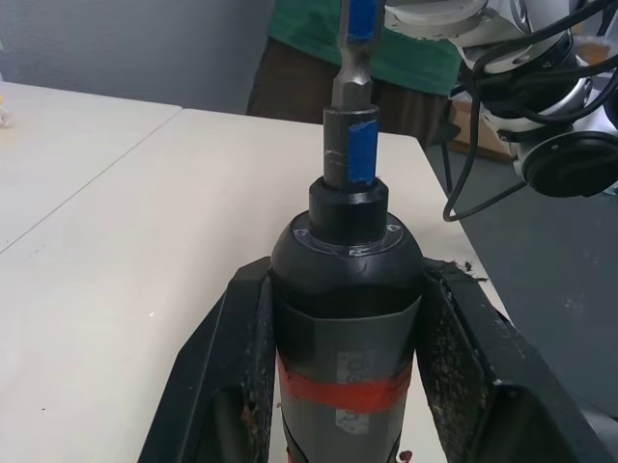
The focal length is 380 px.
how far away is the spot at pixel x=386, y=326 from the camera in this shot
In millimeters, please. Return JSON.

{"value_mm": 76}

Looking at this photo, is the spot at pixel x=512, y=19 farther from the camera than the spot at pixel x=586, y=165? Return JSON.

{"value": false}

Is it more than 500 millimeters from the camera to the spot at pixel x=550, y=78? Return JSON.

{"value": false}

